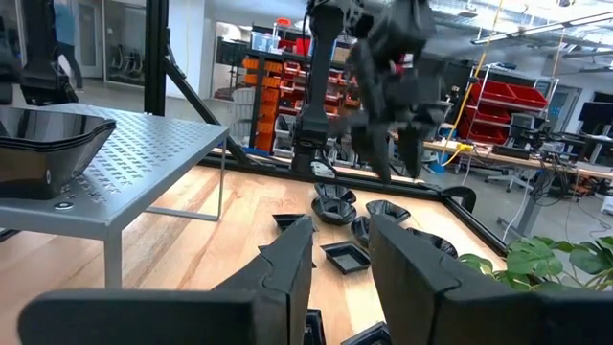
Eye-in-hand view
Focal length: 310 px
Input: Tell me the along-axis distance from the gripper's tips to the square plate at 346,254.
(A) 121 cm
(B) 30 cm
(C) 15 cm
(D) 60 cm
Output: (B) 30 cm
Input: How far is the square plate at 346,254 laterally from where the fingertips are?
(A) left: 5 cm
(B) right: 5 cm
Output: (B) right: 5 cm
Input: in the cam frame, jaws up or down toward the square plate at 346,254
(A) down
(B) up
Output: (A) down
